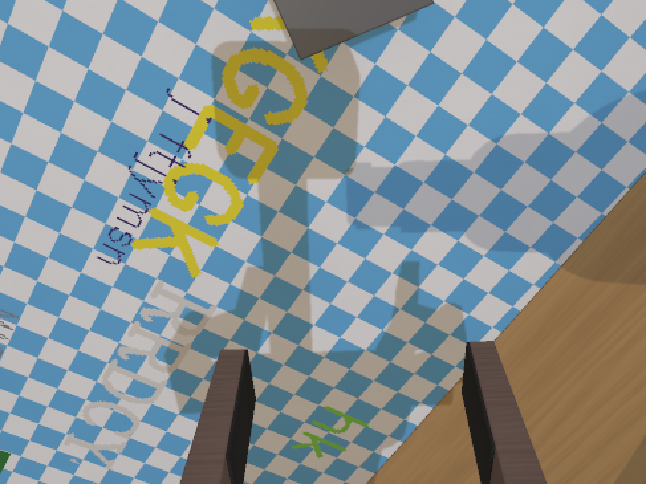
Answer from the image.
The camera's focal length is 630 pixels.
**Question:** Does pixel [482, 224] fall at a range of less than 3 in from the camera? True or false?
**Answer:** false

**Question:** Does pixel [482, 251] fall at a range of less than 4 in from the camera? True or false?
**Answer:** false

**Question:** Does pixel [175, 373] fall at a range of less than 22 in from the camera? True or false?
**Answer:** true

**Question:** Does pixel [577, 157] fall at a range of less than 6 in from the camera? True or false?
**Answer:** false

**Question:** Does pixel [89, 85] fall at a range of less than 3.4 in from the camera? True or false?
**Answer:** false

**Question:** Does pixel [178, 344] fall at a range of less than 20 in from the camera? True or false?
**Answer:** true

